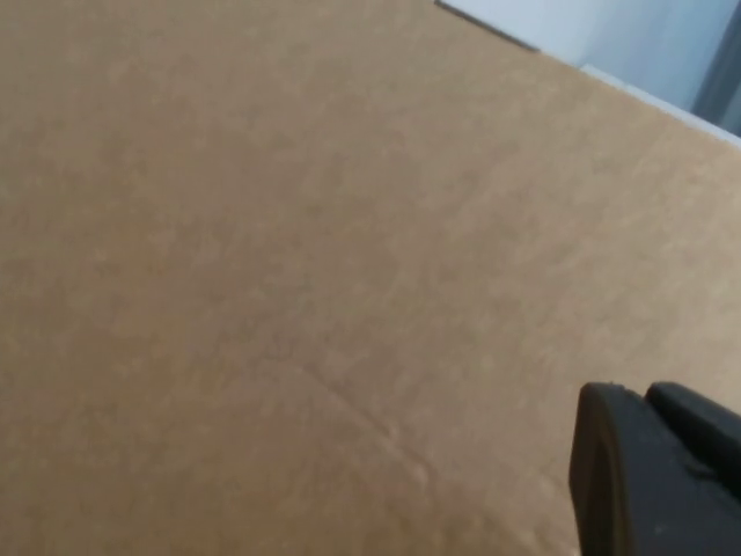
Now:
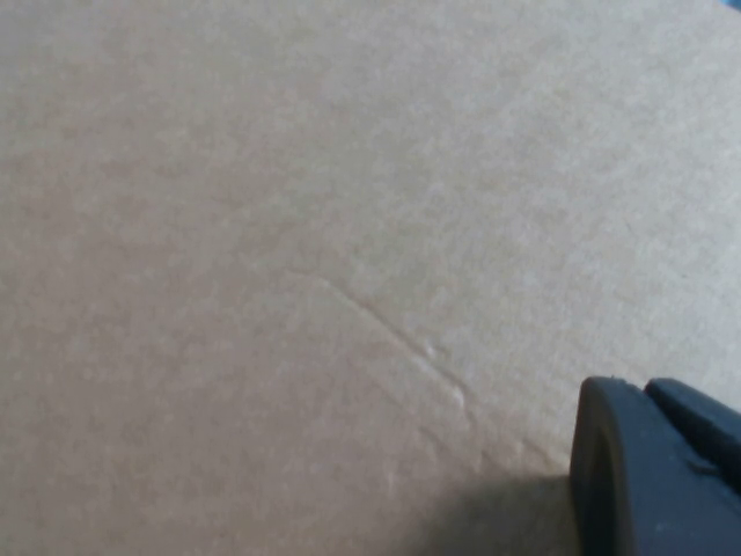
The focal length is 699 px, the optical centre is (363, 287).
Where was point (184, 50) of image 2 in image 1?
[175, 160]
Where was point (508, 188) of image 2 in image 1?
[467, 279]
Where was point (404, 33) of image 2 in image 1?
[374, 141]
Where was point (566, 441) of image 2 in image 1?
[520, 515]
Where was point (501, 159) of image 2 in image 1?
[461, 253]
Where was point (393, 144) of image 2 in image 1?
[362, 241]
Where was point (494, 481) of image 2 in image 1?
[454, 554]
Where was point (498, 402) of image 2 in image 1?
[457, 479]
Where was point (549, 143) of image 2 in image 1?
[504, 238]
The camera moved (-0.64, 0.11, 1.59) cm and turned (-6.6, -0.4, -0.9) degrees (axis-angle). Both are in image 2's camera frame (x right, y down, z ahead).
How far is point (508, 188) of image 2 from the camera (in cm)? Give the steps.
Match in image 1: (467, 279)
Lens distortion: small
With the camera's turn undone = (467, 279) rotated by (6.6, 0.4, 0.9) degrees = (474, 200)
Disparity in x = 474 - 508 = -34 px
Pixels from centre = 474 - 363 = 111 px
Depth = (focal length × move right - pixels from centre × move ahead) / disparity = (699 × (-0.64) - 111 × 1.59) / (-34) = (-447.36 - 176.49) / (-34) = -623.85 / (-34) = 18.3 cm
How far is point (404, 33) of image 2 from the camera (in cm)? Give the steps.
Match in image 1: (374, 141)
Lens distortion: small
With the camera's turn undone = (374, 141) rotated by (6.6, 0.4, 0.9) degrees = (382, 55)
Disparity in x = 382 - 404 = -22 px
Pixels from centre = 382 - 363 = 19 px
Depth = (focal length × move right - pixels from centre × move ahead) / disparity = (699 × (-0.64) - 19 × 1.59) / (-22) = (-447.36 - 30.21) / (-22) = -477.57 / (-22) = 21.7 cm
